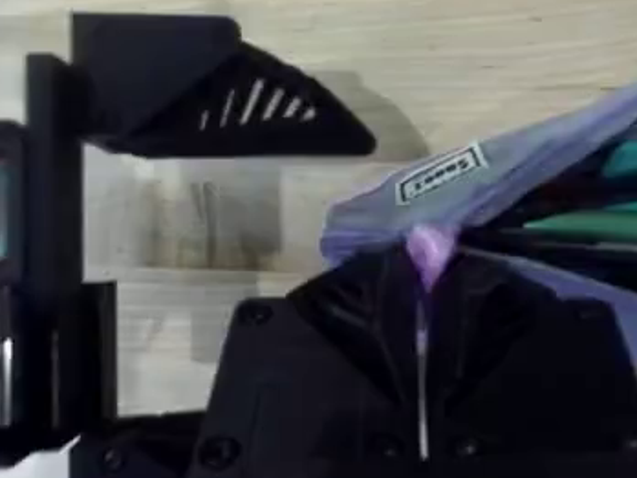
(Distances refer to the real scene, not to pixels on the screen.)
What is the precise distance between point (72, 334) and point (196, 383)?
0.474 feet

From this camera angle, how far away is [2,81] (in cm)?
40.3

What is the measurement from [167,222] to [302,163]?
80 millimetres

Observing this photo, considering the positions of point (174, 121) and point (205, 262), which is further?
point (205, 262)

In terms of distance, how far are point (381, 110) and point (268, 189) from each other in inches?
2.78

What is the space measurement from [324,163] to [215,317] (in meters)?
0.097

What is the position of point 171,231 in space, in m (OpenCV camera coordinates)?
(-0.076, -0.004, 0.366)

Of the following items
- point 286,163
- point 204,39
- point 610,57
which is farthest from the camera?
point 286,163

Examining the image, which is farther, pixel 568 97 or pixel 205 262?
pixel 205 262

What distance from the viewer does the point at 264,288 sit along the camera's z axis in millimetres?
348

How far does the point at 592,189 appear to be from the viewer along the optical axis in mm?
240

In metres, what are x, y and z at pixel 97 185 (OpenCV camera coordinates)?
(-0.117, -0.029, 0.381)

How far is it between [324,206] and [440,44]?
0.098 meters

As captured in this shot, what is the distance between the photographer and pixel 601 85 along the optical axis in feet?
0.960

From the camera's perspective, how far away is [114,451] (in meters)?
0.221

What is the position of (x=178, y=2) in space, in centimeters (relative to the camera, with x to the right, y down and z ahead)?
(-7.4, -12.6, 36.7)

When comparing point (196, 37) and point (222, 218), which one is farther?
point (222, 218)

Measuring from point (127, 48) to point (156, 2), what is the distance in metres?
0.161

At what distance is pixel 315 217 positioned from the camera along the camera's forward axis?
1.113ft

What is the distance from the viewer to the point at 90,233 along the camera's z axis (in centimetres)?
38.2

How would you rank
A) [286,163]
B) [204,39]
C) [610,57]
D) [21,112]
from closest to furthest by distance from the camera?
1. [204,39]
2. [610,57]
3. [286,163]
4. [21,112]

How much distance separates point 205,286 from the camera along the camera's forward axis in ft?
1.177

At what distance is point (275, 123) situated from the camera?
0.240m
